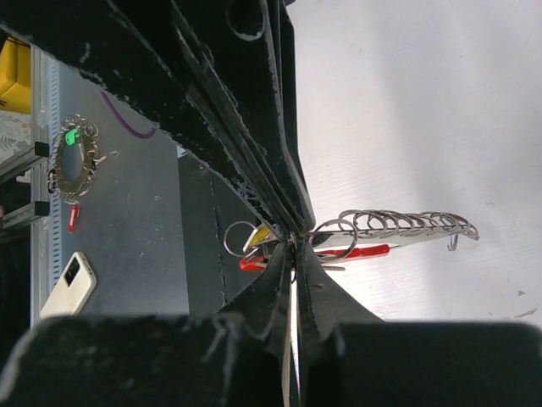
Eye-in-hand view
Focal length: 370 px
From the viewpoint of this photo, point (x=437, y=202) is 33 centimeters away.
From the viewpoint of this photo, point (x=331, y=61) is 41 centimeters away.
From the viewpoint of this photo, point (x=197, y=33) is 8 centimeters away.
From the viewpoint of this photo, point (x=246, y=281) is 45 centimeters away.
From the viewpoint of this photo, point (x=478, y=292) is 30 centimeters away.
